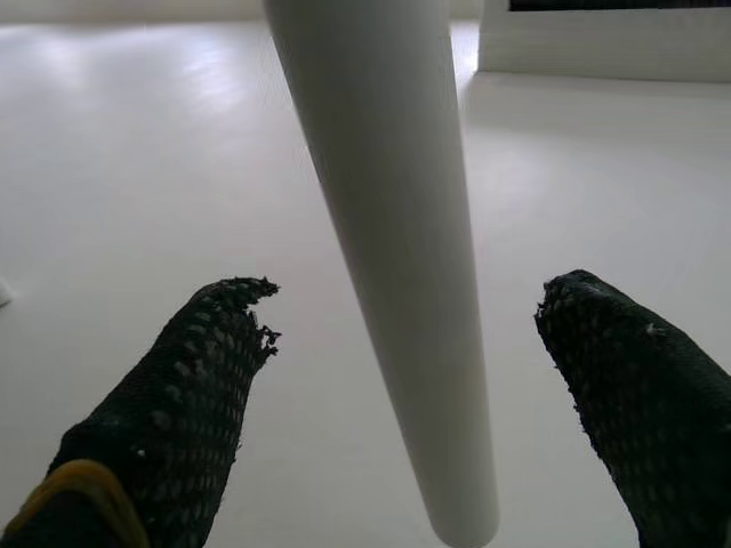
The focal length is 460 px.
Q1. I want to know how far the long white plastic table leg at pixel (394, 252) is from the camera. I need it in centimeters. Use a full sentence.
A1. The long white plastic table leg at pixel (394, 252) appears at a camera distance of 7.2 centimeters.

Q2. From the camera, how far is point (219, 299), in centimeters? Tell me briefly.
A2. Point (219, 299) appears at a camera distance of 8.2 centimeters.

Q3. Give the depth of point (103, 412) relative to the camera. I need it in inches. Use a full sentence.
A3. The estimated depth of point (103, 412) from the camera is 2.5 inches.

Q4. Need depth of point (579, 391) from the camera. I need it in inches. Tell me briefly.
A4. Measured from the camera, point (579, 391) is 3.3 inches away.

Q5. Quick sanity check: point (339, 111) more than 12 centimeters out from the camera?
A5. No

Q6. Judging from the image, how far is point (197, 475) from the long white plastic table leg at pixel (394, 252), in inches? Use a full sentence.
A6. The real-world distance between point (197, 475) and the long white plastic table leg at pixel (394, 252) is approximately 1.7 inches.

